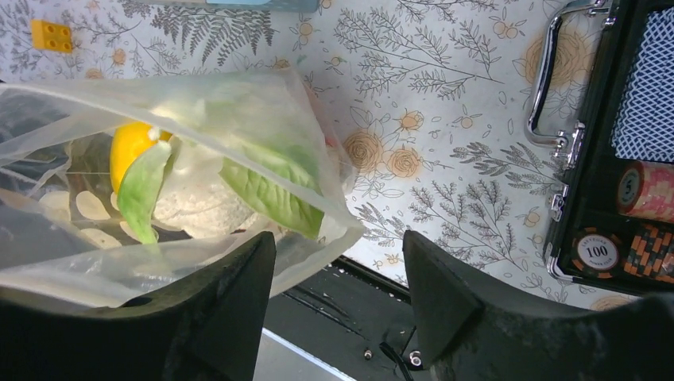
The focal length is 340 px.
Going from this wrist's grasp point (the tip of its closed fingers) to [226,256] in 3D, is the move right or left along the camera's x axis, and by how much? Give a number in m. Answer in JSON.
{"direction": "left", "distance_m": 0.036}

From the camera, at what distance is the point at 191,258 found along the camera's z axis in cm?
17.4

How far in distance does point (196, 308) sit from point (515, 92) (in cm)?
28.9

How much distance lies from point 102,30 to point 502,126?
45.9 centimetres

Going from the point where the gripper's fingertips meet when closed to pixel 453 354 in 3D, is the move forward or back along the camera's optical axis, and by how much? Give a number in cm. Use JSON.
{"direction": "back", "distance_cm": 6.4}

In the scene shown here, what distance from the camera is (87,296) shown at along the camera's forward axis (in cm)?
15.0

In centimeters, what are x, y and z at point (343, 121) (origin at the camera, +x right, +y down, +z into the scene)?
(0.3, -7.1, 33.1)

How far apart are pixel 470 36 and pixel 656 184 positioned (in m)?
0.168

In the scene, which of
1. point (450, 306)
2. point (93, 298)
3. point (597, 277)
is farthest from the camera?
point (597, 277)

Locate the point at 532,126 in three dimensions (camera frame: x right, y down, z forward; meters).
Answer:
(0.153, -0.054, 0.270)

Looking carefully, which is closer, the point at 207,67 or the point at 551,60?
the point at 551,60

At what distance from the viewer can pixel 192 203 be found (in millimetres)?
183

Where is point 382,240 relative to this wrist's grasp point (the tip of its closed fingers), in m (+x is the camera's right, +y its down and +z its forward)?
(0.043, 0.027, 0.194)

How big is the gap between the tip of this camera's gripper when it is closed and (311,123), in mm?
87

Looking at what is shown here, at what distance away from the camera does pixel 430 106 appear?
0.990ft

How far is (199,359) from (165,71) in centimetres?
40.0

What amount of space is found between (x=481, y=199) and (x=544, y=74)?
0.110 metres

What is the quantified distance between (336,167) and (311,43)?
121 mm

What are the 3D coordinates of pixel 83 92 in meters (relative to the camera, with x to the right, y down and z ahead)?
(-0.106, -0.042, 0.140)

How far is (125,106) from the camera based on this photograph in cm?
14.0

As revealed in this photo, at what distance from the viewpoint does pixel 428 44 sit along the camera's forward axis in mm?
291

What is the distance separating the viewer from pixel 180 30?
0.371 metres

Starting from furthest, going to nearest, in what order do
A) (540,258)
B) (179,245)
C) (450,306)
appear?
1. (540,258)
2. (179,245)
3. (450,306)

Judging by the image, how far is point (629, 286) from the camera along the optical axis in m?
0.249

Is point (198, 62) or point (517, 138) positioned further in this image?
point (198, 62)

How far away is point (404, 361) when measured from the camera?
0.355 m

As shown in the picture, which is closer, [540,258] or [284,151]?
[284,151]
